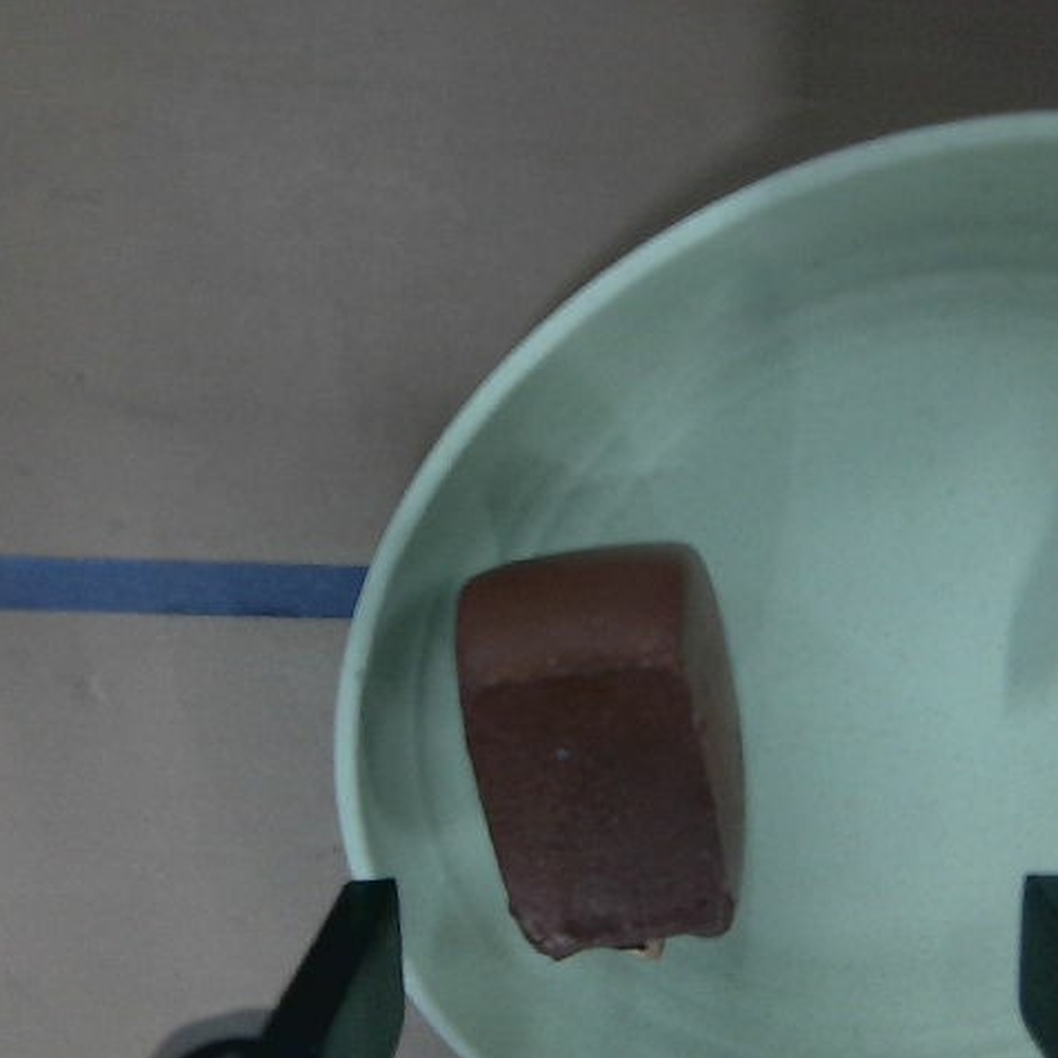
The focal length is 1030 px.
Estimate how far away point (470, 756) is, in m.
0.131
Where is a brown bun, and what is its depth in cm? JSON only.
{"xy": [601, 750], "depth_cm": 13.0}
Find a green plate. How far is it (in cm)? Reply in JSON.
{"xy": [976, 441], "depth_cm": 15.9}
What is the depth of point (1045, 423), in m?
0.158
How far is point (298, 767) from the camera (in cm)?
18.1
